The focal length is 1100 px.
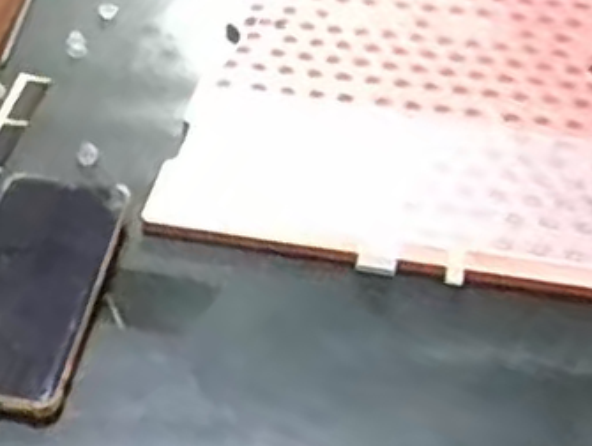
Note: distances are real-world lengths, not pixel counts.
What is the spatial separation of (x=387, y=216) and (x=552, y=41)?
0.638 ft

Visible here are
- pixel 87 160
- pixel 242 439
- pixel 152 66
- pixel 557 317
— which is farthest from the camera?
pixel 152 66

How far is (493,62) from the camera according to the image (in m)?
0.715

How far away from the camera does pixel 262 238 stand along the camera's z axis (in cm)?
61.1

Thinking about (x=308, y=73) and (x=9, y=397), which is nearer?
(x=9, y=397)

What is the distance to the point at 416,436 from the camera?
0.519m

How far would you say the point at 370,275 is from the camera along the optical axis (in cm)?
58.8

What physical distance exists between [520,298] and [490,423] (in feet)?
0.259

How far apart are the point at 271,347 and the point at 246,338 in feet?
0.046

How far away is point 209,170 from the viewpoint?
0.640 meters

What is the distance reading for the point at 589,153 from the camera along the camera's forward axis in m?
0.649

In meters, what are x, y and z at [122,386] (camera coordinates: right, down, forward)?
(-0.085, 0.081, 0.535)

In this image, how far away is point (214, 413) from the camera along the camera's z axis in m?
0.521

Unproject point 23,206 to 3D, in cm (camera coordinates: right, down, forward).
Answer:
(-15.2, -1.0, 60.6)

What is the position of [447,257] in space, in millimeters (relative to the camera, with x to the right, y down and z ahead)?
(80, 19, 594)

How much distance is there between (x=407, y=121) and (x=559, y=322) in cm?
16.9

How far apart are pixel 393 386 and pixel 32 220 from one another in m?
0.218

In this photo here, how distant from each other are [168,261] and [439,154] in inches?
6.64

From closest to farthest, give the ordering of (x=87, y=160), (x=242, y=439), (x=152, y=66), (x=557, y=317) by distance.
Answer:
(x=242, y=439), (x=557, y=317), (x=87, y=160), (x=152, y=66)

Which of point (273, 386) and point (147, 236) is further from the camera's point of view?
point (147, 236)

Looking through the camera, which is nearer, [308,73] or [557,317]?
[557,317]

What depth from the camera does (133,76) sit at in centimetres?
72.4

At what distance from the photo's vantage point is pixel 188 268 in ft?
1.959
